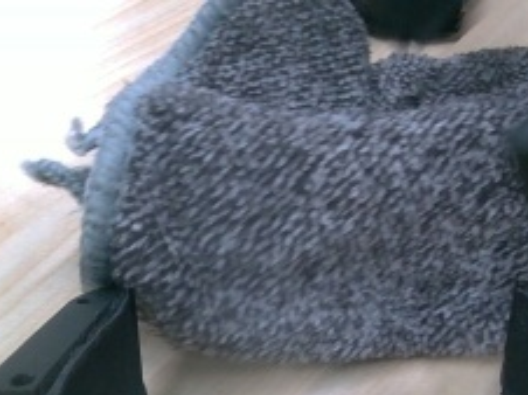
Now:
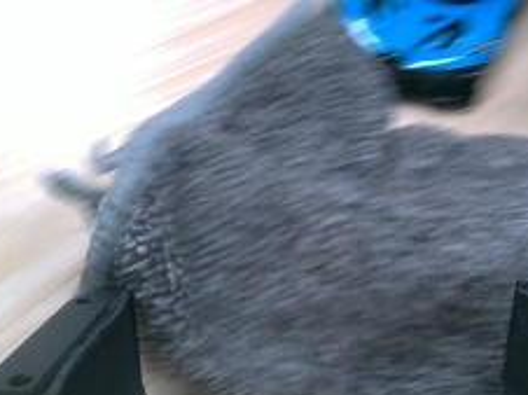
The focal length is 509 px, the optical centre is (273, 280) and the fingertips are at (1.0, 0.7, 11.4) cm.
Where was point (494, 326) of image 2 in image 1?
[520, 231]
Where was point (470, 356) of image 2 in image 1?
[496, 269]
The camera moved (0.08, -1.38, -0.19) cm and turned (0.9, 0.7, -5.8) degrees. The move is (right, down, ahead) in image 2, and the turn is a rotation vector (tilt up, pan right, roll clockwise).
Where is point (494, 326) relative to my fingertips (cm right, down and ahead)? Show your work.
In image 1: (520, 231)
Lens distortion: small
Corrected for the turn = (520, 231) rotated by (-0.9, -0.7, 5.8) degrees = (515, 264)
Shift in y = 264 - 326 = -62 px
Pixels from centre = 264 - 280 = -16 px
Depth = (focal length × move down - pixels from centre × move ahead) / shift = (509 × (-1.38) - (-16) × (-0.19)) / (-62) = (-702.42 - 3.04) / (-62) = -705.46 / (-62) = 11.4 cm
Right of the camera = (x - centre x) × depth / focal length = (494 - 273) × 11.4 / 509 = 4.9 cm
Down from the camera = (y - centre y) × depth / focal length = (326 - 280) × 11.4 / 509 = 1.0 cm
From the fingertips = (right, down, depth) - fingertips = (4.9, 1.0, 11.4) - (1.0, 0.7, 11.4) = (3.9, 0.3, 0.0) cm
Between the fingers? maybe
